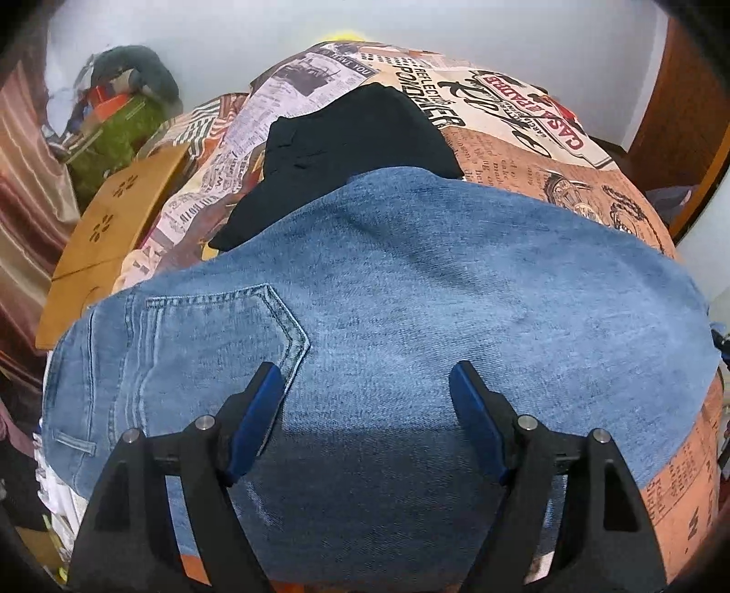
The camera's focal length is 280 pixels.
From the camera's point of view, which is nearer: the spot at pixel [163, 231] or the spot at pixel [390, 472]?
The spot at pixel [390, 472]
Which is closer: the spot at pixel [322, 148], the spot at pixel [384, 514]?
The spot at pixel [384, 514]
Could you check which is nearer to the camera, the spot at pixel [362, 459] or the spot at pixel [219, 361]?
The spot at pixel [362, 459]
